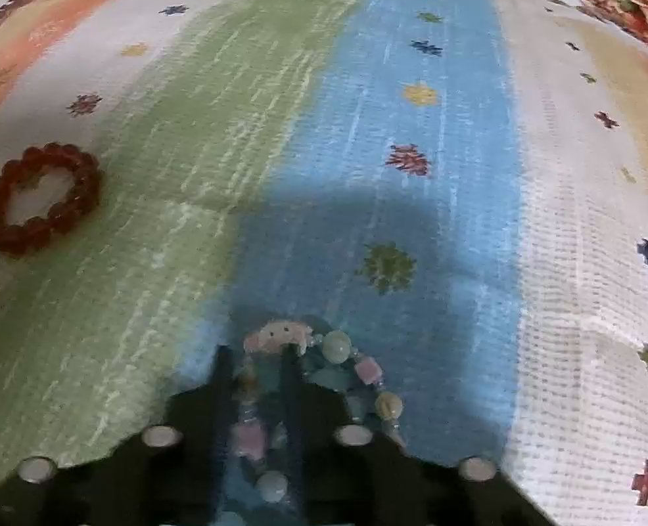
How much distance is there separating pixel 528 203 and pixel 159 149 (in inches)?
7.21

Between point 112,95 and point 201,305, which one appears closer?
point 201,305

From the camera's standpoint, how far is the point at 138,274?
0.15 m

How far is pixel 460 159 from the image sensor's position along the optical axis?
18.8 cm

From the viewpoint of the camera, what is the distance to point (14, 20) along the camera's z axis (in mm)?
290

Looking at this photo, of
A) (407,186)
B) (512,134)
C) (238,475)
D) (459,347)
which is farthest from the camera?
(512,134)

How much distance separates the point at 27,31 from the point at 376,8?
1.087 feet

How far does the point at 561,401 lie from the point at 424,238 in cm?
8.8

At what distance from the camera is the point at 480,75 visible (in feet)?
0.76

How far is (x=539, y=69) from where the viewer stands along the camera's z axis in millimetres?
249

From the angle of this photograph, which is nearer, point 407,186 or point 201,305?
point 201,305

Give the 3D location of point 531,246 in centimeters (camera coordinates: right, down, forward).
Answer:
(9.4, -0.7, 16.5)

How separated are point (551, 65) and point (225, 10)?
0.26 metres

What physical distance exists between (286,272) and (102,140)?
0.13 meters

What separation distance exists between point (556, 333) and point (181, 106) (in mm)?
215

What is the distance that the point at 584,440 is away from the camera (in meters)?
0.12

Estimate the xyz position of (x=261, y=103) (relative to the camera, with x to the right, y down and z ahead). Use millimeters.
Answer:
(-31, -85, 202)

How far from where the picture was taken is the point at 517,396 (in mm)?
132

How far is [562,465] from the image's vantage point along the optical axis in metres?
0.12

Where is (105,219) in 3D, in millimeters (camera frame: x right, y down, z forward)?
(-96, -20, 159)

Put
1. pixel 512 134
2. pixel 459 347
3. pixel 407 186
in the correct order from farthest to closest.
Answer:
1. pixel 512 134
2. pixel 407 186
3. pixel 459 347

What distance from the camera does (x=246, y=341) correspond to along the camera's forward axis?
0.14 meters

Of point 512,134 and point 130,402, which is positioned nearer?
point 130,402
